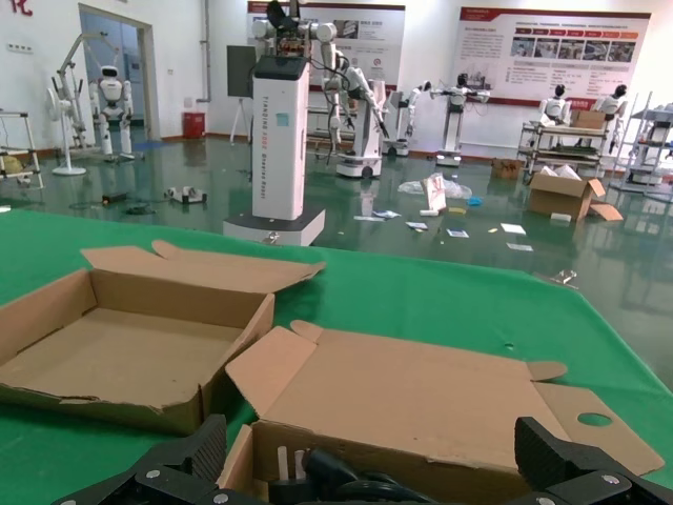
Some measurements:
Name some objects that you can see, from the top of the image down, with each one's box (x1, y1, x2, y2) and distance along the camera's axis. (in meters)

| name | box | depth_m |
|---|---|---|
| white humanoid robot | [224, 0, 336, 245] | 2.664 |
| wall poster board | [247, 1, 405, 89] | 6.206 |
| wall poster board | [451, 7, 651, 109] | 5.963 |
| white humanoid robot | [325, 52, 388, 178] | 5.085 |
| white humanoid robot | [89, 65, 135, 160] | 5.173 |
| white humanoid robot | [430, 74, 490, 166] | 6.368 |
| white humanoid robot | [384, 81, 431, 157] | 6.434 |
| white humanoid robot | [539, 84, 571, 126] | 5.584 |
| white humanoid robot | [592, 84, 628, 156] | 5.366 |
| white standing fan | [46, 88, 87, 176] | 5.133 |
| red box | [183, 113, 205, 139] | 7.148 |
| open brown cardboard box | [529, 174, 623, 221] | 4.334 |
| clear plastic bag | [397, 179, 472, 200] | 4.848 |
| open brown cardboard box | [0, 241, 324, 433] | 0.472 |
| open brown cardboard box | [219, 322, 664, 504] | 0.325 |

